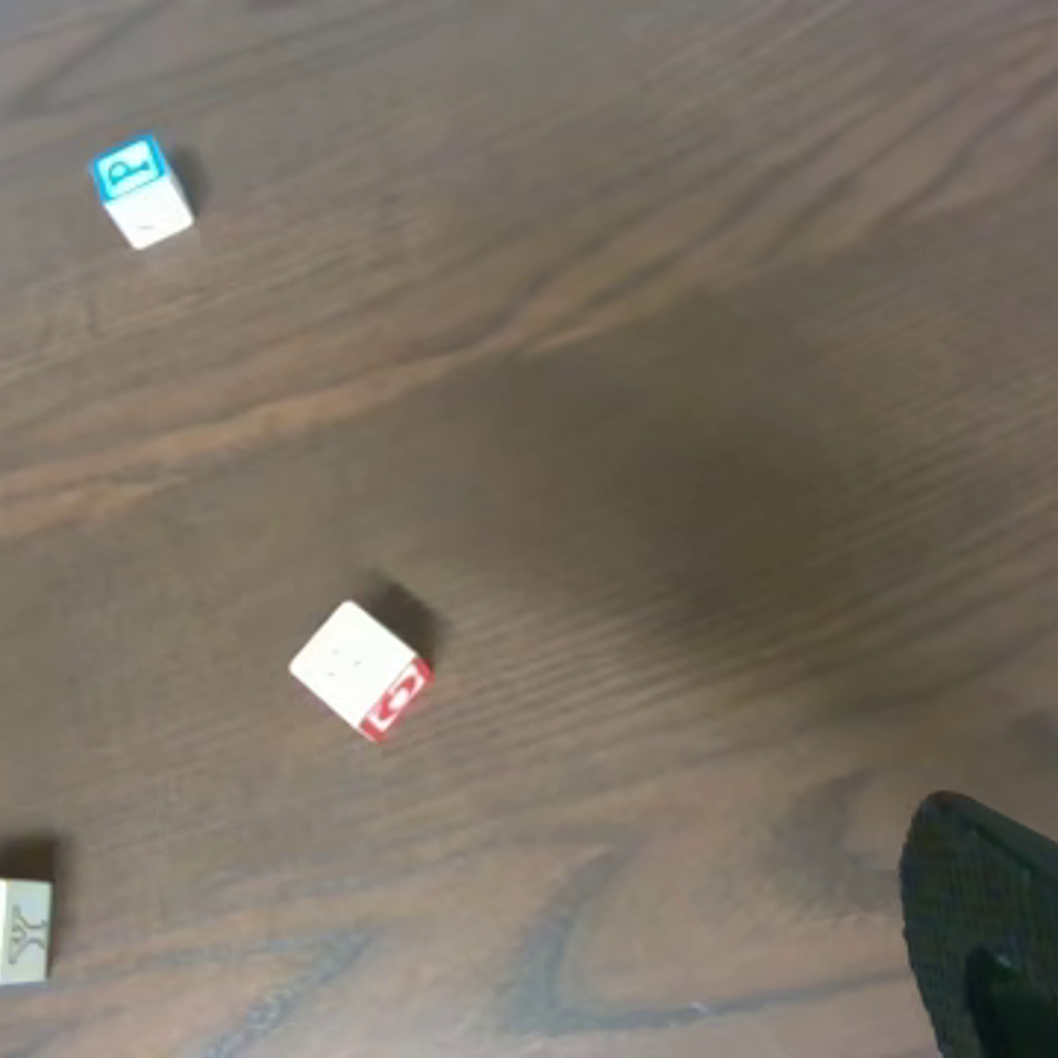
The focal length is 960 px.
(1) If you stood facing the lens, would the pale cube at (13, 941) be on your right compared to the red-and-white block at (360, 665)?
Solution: yes
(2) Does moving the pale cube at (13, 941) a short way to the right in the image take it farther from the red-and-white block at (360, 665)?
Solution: no
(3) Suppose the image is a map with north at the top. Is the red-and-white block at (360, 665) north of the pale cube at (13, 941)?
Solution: yes
